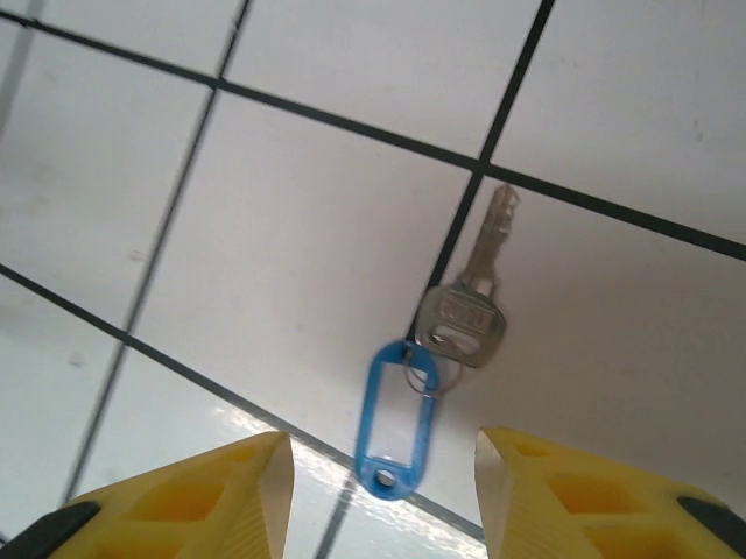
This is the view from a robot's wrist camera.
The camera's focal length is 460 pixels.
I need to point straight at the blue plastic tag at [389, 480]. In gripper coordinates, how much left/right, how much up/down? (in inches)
Move the gripper 0.1 inches right and 1.7 inches down.
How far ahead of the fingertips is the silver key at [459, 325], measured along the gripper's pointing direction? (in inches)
About 1.9 inches, forward only.
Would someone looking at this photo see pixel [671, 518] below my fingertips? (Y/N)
Y.
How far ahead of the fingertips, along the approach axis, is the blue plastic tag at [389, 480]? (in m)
0.031 meters from the fingertips.
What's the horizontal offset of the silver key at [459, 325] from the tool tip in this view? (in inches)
Around 0.9 inches right.
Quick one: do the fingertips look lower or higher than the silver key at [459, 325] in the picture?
In the picture, the fingertips appear lower than the silver key at [459, 325].
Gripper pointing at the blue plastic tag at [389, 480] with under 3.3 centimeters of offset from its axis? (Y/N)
N
